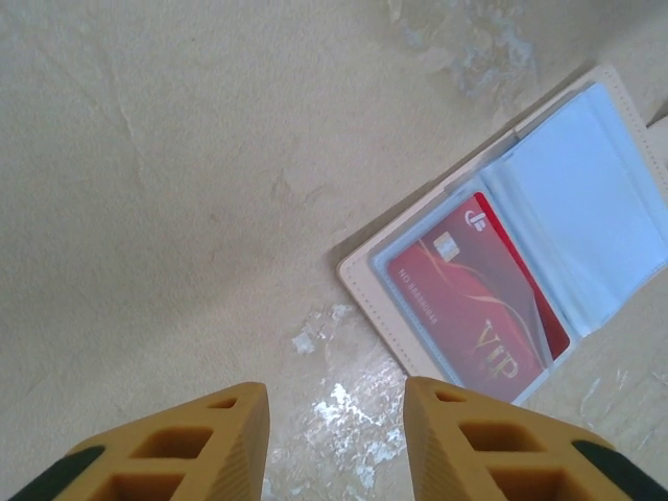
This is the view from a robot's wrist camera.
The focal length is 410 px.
The estimated depth of the surface at 305,190 from the camera is 162 mm.
The estimated distance from the surface at 547,157 to the surface at 305,190 is 110 mm.
The credit card located at 474,297 is at a depth of 172 mm.
The z-distance from the camera to the surface at 403,110 is 170 mm.
Measured point to point, the credit card located at 474,297 and the surface at 624,397 are 111 mm apart.
The camera is separated from the surface at 17,428 by 144 mm.
The camera is separated from the surface at 624,397 by 207 mm.
The distance from the camera to the surface at 427,346 is 170 mm.
